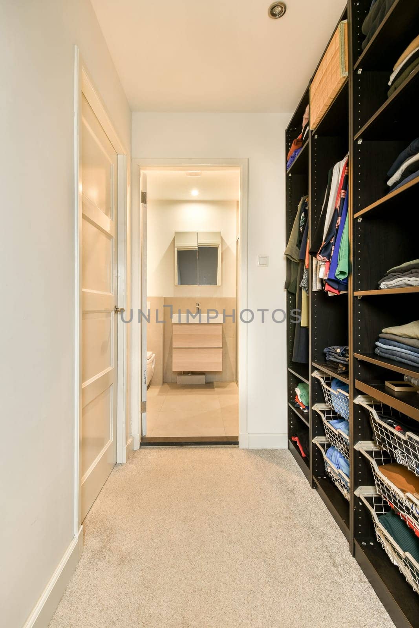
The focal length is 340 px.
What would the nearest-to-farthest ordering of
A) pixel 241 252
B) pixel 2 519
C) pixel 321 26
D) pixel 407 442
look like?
pixel 2 519
pixel 407 442
pixel 321 26
pixel 241 252

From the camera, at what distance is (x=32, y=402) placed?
3.46 feet

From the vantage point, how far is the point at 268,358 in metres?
2.60

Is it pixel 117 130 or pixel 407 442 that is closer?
pixel 407 442

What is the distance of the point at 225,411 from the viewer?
345 cm

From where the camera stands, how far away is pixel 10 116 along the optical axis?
36.4 inches

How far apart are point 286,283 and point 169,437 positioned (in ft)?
4.98

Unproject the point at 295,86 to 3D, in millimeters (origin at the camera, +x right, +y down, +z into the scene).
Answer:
(580, -1527, 2309)

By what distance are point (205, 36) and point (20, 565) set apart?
96.3 inches

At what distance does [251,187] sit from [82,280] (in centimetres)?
157

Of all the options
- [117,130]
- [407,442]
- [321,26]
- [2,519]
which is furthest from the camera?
[117,130]

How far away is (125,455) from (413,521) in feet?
5.81

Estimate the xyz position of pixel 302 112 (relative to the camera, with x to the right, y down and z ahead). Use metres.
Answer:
(0.63, -1.36, 2.31)

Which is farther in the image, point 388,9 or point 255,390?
point 255,390

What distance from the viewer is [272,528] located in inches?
64.2

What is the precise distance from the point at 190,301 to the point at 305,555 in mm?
3537

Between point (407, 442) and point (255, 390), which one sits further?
point (255, 390)

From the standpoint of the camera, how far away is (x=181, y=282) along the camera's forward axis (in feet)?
15.3

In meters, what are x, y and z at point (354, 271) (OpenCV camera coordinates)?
(0.59, -0.17, 1.41)

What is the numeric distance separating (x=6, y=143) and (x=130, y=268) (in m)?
1.63

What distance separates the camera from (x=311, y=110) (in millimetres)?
1904

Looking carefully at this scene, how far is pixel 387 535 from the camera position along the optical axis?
3.99ft

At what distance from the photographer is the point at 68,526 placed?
1341 mm
